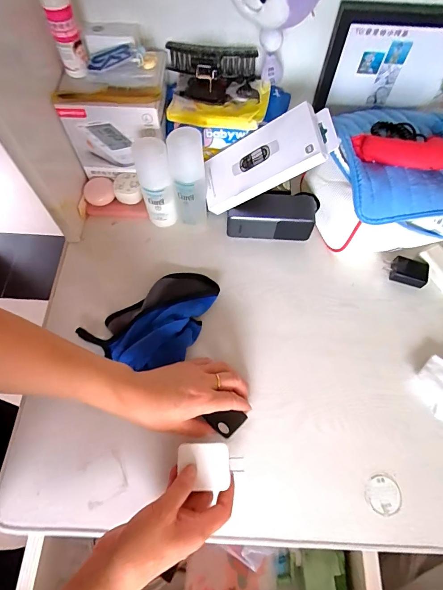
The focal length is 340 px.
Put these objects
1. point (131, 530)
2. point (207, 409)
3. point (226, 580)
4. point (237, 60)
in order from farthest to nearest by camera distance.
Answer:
point (237, 60)
point (226, 580)
point (207, 409)
point (131, 530)

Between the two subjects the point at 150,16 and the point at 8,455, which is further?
the point at 150,16

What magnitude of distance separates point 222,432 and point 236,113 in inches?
16.34

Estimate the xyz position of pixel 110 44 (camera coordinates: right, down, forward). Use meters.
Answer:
(-0.147, -0.330, 0.448)

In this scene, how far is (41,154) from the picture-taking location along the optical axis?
503 millimetres

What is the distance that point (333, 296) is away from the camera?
1.672ft

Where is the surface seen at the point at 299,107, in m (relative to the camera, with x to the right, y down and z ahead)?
(0.098, -0.235, 0.426)

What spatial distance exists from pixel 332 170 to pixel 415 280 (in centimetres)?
20.3

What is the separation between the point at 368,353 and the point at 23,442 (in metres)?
0.46

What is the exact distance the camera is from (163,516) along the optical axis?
12.07 inches

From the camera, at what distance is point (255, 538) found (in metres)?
0.38

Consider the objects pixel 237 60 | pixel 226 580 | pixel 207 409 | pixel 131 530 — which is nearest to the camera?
pixel 131 530

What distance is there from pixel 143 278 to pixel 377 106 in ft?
1.47

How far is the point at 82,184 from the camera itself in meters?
0.55

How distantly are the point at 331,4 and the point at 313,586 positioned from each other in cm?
73.4

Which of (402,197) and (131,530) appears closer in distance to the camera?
(131,530)

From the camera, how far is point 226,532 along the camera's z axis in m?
0.38

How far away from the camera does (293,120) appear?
0.43 metres

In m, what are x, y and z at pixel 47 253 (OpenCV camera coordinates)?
(-0.759, -0.180, 1.485)

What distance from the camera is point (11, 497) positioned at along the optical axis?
1.271 ft

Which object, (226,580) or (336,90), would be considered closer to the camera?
(226,580)

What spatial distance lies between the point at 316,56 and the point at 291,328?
0.39 metres

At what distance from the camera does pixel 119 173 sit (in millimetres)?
532
